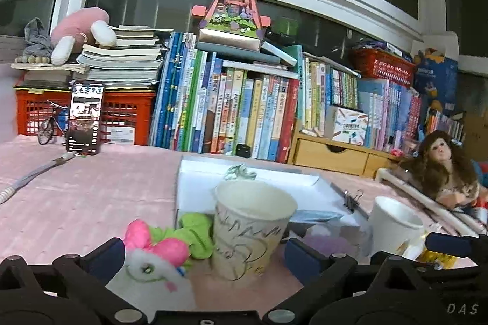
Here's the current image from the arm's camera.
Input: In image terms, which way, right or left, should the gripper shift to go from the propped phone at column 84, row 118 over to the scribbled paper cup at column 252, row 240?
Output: Right
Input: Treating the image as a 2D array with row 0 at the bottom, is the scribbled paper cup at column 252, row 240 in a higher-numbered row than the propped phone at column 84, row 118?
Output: No
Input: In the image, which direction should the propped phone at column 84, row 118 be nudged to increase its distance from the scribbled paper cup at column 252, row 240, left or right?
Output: Left
